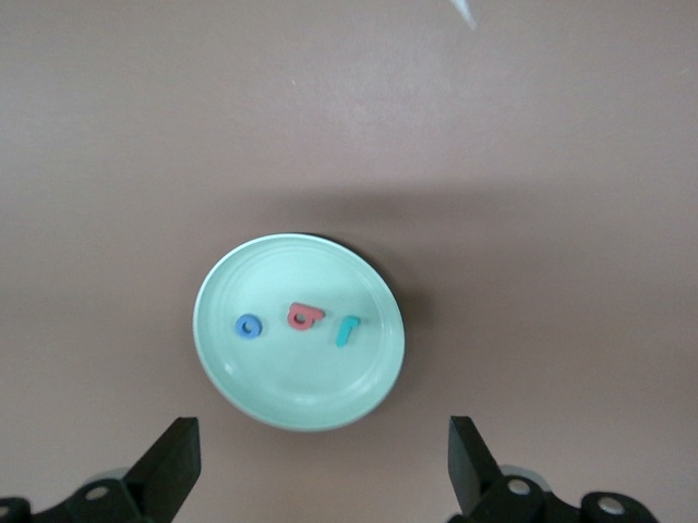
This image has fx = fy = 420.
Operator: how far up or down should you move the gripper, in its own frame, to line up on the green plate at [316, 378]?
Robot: Down by 7.4 cm.
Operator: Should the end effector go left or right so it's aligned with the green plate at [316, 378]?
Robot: Left.
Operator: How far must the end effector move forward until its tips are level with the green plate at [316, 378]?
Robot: 25.6 cm.
